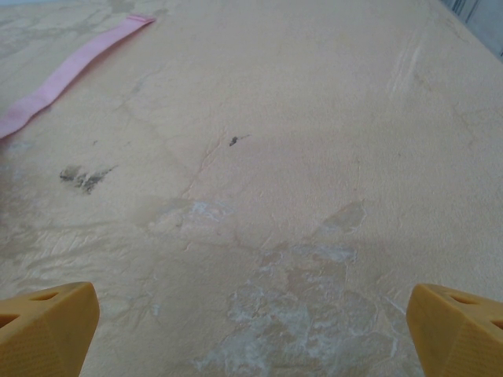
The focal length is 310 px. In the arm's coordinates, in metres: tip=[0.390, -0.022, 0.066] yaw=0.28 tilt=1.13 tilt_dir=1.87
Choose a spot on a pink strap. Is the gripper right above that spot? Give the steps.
Pink strap: pixel (74, 63)
Where the gripper would land: (255, 338)
Error right in the picture ≈ -0.159 m
Error up in the picture ≈ 0.218 m
Picture right, in the arm's axes = (cos(yaw), sin(yaw)) = (cos(0.28), sin(0.28)) = (0.961, 0.276)
Picture up, in the arm's axes = (-sin(yaw), cos(yaw)) = (-0.276, 0.961)
Move = error right × picture right + error up × picture up = -0.159 × (0.961, 0.276) + 0.218 × (-0.276, 0.961) = (-0.213, 0.166) m
New position = tip + move = (0.390, -0.022) + (-0.213, 0.166) = (0.177, 0.144) m
Distance to move = √((-0.213)² + 0.166²) = 0.270 m
Lined up (within 0.02 m)? 0.270 ≥ 0.02, so no
